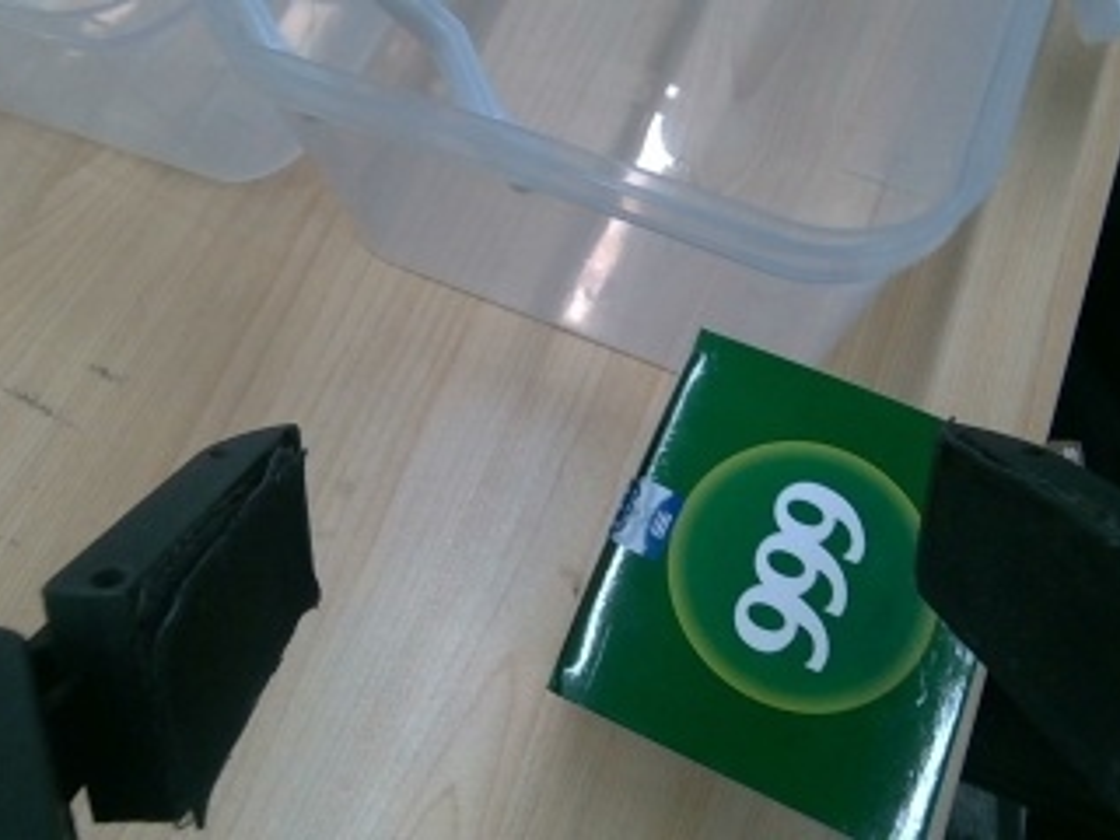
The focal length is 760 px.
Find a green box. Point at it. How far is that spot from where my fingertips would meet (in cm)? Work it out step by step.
Where the fingertips would meet: pixel (600, 470), depth ~ 11.4 cm
Green box: pixel (761, 649), depth ~ 15.1 cm
Ahead = object depth - fingertip depth = 15.1 - 11.4 = 3.7 cm
Right of the fingertips ~ 3.5 cm
Down from the fingertips ~ 3.8 cm
Total distance = sqrt(ahead**2 + right**2 + down**2) = sqrt(3.7**2 + 3.5**2 + 3.8**2) = 6.4 cm
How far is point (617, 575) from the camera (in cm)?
15.8
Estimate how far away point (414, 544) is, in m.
0.241
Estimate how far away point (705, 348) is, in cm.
17.1
